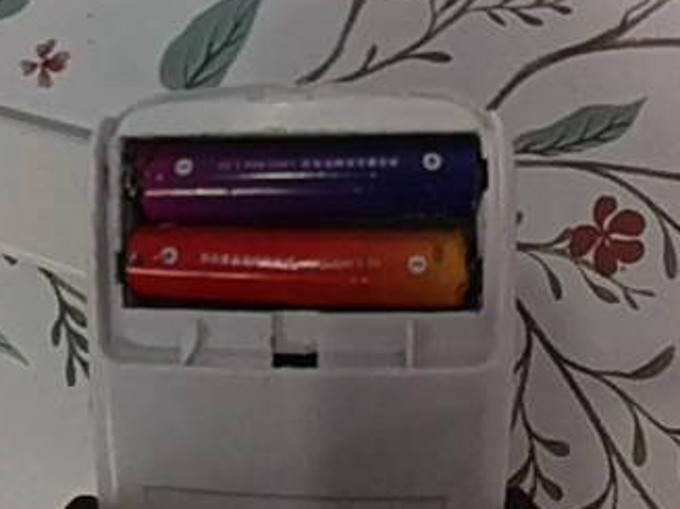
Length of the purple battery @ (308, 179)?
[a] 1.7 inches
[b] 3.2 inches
a
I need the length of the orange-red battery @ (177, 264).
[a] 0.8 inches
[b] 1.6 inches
b
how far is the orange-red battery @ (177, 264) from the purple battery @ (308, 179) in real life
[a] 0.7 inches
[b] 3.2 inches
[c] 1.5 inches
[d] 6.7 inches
a
